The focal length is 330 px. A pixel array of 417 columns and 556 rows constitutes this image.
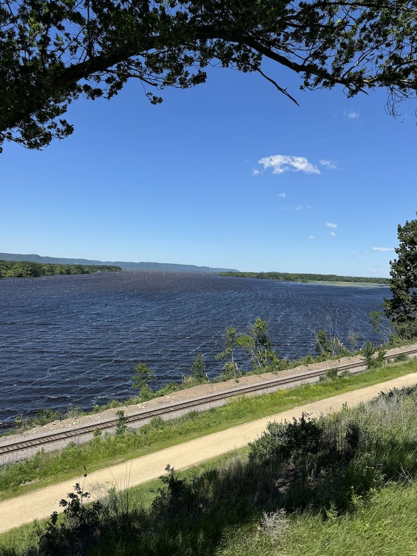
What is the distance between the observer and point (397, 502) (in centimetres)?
414

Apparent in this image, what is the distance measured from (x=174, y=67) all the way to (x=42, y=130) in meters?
2.14

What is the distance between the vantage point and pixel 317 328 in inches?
2880

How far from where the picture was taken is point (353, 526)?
150 inches

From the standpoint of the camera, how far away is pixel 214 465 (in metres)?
10.4

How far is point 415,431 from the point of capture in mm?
6326

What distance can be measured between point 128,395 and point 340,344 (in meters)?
33.2

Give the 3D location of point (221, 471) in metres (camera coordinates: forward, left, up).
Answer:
(7.47, -0.29, -4.40)

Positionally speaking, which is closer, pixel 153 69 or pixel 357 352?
pixel 153 69

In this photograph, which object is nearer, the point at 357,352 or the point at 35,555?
the point at 35,555

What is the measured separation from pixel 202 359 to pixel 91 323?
36.2 metres

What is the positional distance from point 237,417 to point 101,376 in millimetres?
25514

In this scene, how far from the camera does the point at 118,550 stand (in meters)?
3.88

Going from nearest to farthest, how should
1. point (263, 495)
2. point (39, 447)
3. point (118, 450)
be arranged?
point (263, 495), point (118, 450), point (39, 447)

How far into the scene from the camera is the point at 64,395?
1318 inches

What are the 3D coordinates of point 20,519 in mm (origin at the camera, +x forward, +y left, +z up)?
(10172, 5783, -7432)

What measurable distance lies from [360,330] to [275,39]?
263 feet

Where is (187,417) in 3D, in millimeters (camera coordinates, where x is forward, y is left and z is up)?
(19669, 1248, -8372)

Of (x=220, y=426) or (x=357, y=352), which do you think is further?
(x=357, y=352)

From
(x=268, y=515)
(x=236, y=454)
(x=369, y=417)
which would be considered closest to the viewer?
(x=268, y=515)

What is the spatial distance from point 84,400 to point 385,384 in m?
26.6

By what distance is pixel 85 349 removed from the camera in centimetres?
4974

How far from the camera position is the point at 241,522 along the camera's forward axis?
426 cm
